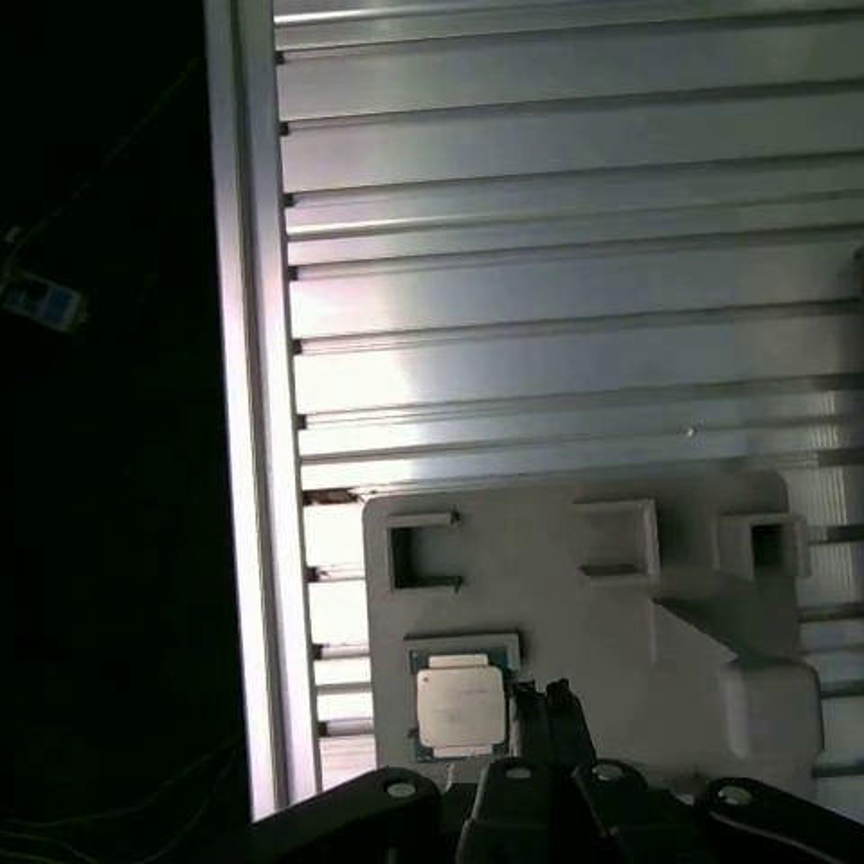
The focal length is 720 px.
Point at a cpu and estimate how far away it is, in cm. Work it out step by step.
Location: (456, 702)
Opposite edges: (460, 671), (463, 757)
Span in pixels = sqrt((463 - 460)^2 + (757 - 671)^2) = 86 px
Real span ≈ 4.3 cm
Distance from the camera = focal length * real span / span in pixels = 720 * 4.3 / 86 = 36.0 cm
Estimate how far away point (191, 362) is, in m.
1.193
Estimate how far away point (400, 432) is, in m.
0.373
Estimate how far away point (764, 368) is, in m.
0.370
